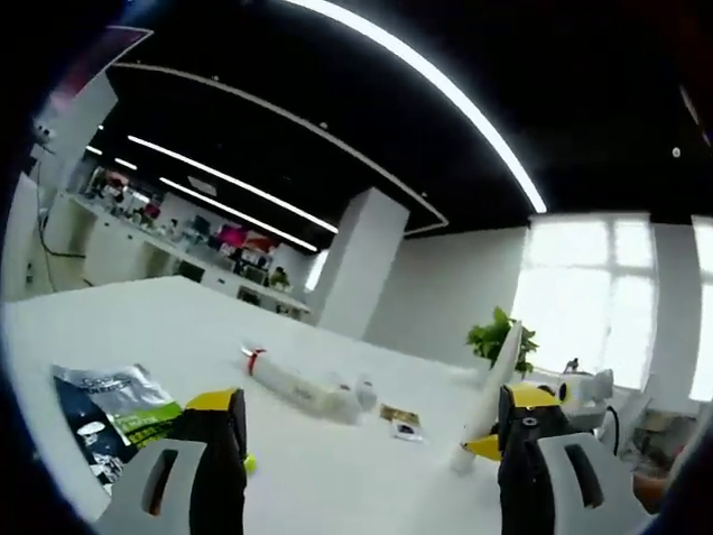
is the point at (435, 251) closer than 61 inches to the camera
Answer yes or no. no
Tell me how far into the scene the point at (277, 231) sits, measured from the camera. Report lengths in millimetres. 5419 millimetres
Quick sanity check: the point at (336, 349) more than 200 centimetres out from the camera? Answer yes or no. no
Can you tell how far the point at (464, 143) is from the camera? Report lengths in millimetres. 1991 millimetres
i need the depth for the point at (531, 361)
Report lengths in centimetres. 174.6 centimetres
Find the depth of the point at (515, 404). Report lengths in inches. 2.8 inches
